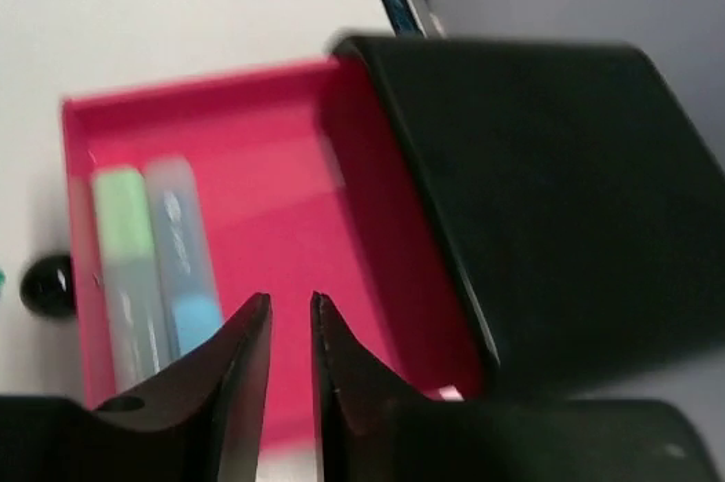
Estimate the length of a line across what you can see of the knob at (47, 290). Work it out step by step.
Actual size ≈ 2.7 cm
Opposite edges: (47, 254), (47, 318)
Size in the image = 318 - 254 = 64 px
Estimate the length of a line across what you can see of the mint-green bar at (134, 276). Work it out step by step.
Actual size ≈ 2.2 cm
Opposite edges: (104, 281), (157, 274)
Size in the image = √((157 - 104)² + (281 - 274)²) = 53 px
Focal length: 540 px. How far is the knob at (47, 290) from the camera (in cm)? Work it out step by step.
Distance from the camera = focal length · actual size / size in the image = 540 · 2.7 / 64 = 22.8 cm
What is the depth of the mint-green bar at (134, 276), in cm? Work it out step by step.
Distance from the camera = focal length · actual size / size in the image = 540 · 2.2 / 53 = 22.4 cm
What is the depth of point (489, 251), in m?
0.213
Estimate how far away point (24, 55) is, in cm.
40.1
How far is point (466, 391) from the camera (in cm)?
20.6
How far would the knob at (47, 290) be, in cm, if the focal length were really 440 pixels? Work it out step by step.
Distance from the camera = focal length · actual size / size in the image = 440 · 2.7 / 64 = 18.6 cm
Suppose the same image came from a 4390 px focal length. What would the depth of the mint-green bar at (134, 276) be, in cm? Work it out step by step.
Distance from the camera = focal length · actual size / size in the image = 4390 · 2.2 / 53 = 182.2 cm
